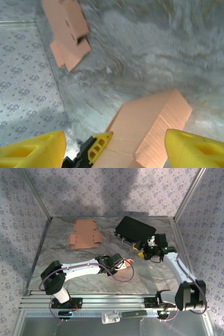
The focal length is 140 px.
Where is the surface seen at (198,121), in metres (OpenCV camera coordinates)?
(0.130, 0.057, 0.211)

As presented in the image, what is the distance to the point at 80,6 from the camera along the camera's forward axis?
0.373 metres

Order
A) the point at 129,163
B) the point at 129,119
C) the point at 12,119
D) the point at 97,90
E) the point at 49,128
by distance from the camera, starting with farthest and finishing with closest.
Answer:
the point at 49,128, the point at 12,119, the point at 97,90, the point at 129,119, the point at 129,163

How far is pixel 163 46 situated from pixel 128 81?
11.5 cm

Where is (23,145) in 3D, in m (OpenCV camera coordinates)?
(-0.045, 0.031, 0.072)

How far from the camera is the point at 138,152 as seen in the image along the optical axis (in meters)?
0.152

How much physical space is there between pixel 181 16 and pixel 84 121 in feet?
1.756

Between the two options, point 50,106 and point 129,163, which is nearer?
point 129,163

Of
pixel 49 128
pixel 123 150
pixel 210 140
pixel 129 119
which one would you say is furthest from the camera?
pixel 49 128

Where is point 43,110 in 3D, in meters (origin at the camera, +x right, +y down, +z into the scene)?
(-0.366, 0.141, 0.765)

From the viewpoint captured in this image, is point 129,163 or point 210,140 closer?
point 210,140

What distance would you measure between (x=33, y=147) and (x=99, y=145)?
17.6 centimetres

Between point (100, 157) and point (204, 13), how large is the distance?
24.0 centimetres

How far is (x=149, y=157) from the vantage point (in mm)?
155

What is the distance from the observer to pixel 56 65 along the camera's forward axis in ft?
2.312

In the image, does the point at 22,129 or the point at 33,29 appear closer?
the point at 22,129

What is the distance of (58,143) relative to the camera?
3.31 inches

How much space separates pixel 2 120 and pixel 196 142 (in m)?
0.823

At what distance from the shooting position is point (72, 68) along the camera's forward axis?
0.518 m

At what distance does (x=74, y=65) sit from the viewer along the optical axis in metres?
0.489

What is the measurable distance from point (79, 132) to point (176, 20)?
2.237 ft

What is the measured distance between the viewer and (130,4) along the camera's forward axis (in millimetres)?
248

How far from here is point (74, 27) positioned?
37.8 centimetres
